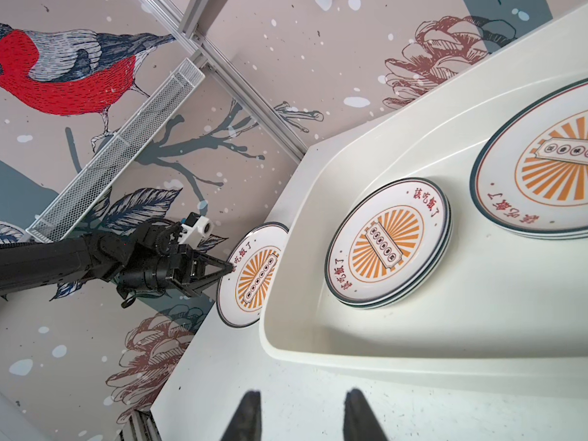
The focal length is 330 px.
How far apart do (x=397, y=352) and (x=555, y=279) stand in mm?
152

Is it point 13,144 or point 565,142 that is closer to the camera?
point 565,142

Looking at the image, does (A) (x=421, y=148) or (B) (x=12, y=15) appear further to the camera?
(B) (x=12, y=15)

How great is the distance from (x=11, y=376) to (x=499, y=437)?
0.80 meters

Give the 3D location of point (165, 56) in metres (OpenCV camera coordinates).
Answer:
(-0.309, -0.372, 0.800)

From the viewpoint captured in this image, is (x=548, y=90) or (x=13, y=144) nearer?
(x=548, y=90)

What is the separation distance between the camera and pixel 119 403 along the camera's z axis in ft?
2.37

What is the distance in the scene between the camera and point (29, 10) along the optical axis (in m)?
0.67

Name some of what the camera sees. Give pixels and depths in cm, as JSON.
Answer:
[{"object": "plastic bin", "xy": [493, 325], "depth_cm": 27.9}, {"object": "orange sunburst", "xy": [250, 274], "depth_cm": 58.6}]

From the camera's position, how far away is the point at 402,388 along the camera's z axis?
309 millimetres

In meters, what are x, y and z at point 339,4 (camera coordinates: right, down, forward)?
(0.082, -0.361, 0.579)

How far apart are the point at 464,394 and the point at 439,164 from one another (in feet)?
0.92

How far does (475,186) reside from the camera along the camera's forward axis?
0.35 meters

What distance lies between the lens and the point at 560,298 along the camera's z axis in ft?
0.83

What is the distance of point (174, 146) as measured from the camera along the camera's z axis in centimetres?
80.5

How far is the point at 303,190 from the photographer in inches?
30.78

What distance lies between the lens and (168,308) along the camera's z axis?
2.566ft

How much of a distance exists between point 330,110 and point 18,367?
2.668 ft
